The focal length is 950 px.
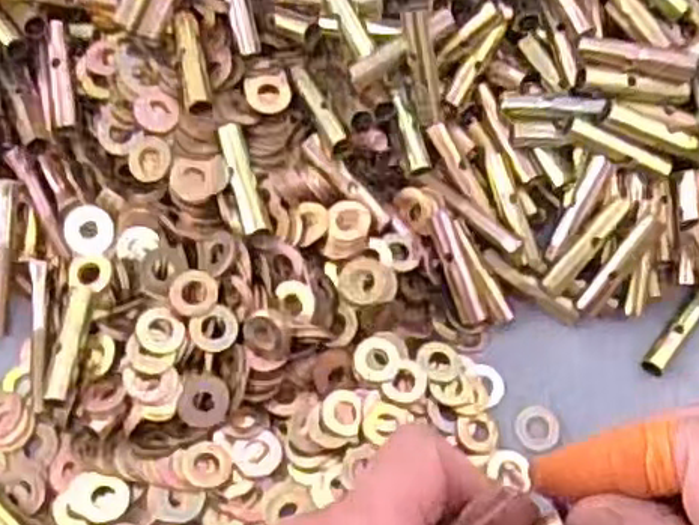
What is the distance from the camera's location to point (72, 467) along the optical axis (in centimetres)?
32.6

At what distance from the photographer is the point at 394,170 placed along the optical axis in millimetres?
365

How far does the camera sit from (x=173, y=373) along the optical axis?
324 mm

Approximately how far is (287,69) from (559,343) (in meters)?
0.146

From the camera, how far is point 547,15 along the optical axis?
0.359m

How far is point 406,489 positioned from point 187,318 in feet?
0.363

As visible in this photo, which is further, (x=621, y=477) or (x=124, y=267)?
(x=124, y=267)

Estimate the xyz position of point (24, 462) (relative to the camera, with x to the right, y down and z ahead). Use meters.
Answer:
(-0.111, 0.068, 0.326)

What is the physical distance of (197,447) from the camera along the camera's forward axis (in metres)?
0.320

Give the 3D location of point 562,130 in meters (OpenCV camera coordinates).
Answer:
(0.079, -0.049, 0.348)

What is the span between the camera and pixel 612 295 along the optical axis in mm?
355

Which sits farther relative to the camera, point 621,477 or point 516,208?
point 516,208

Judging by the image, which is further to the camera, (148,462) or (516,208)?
(516,208)

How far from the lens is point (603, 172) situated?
35.3cm

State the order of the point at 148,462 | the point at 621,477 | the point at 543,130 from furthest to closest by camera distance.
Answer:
the point at 543,130
the point at 148,462
the point at 621,477

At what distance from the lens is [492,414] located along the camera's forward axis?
34.2 cm

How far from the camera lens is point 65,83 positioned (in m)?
0.353

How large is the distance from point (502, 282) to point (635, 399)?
6.5 cm

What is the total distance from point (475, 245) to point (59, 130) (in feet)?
0.526

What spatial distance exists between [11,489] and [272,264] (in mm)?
117

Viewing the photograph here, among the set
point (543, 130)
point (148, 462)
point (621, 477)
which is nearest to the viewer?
point (621, 477)

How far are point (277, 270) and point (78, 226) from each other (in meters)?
0.075

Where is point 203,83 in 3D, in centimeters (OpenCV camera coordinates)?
(-5.3, -6.5, 34.5)
